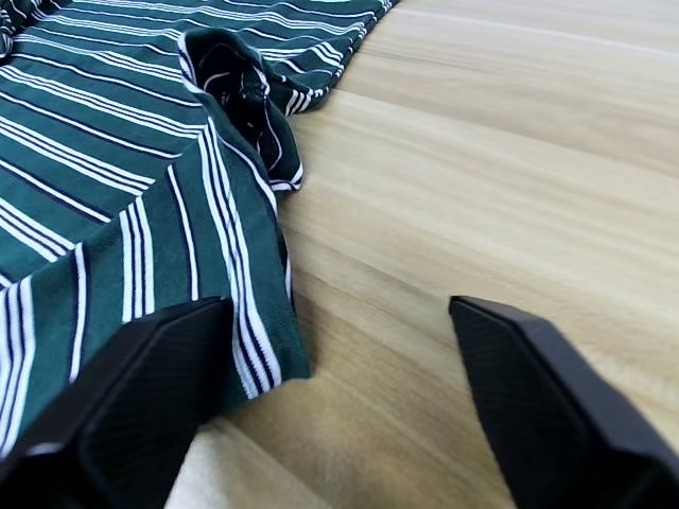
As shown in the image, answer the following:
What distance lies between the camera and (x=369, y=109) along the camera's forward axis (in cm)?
16.2

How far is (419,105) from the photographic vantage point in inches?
6.29

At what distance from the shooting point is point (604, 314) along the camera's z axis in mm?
100

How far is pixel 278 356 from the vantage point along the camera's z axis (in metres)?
0.097

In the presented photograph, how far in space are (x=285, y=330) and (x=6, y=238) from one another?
0.138 m

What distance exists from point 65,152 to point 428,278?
0.192m

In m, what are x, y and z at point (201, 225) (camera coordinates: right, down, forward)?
(-0.053, -0.019, 0.123)

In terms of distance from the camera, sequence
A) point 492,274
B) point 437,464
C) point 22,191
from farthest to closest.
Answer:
point 22,191 > point 492,274 > point 437,464

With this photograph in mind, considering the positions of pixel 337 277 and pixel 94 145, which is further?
pixel 94 145

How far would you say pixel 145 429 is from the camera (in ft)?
0.206

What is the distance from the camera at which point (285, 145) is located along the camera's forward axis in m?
0.141

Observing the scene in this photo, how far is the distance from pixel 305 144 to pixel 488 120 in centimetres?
8.6

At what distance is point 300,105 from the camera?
164mm

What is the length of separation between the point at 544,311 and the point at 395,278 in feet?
0.157

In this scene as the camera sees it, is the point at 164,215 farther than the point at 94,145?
No

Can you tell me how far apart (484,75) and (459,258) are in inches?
4.47

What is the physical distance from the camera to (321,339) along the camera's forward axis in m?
0.106

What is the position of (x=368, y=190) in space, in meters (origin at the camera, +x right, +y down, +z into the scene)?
(0.012, -0.036, 0.135)

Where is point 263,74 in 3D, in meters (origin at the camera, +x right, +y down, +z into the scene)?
(-0.033, -0.087, 0.140)

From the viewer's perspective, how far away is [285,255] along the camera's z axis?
0.111 metres

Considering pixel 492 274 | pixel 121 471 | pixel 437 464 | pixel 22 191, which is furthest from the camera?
pixel 22 191

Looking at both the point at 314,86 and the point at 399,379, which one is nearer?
the point at 399,379
